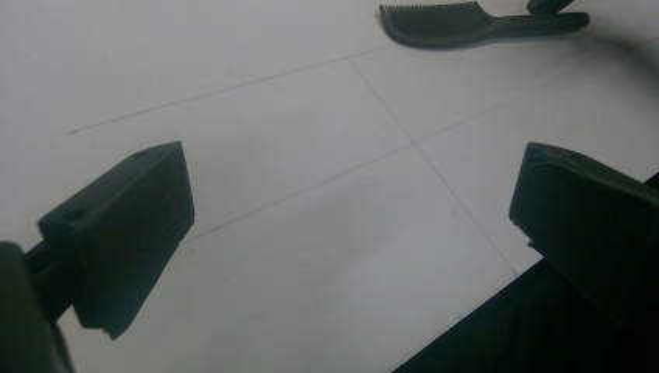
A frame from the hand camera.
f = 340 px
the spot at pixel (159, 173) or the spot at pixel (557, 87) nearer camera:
the spot at pixel (159, 173)
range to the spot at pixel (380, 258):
194 mm
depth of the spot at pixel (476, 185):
234 mm
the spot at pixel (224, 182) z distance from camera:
199 mm
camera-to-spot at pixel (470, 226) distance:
217 mm
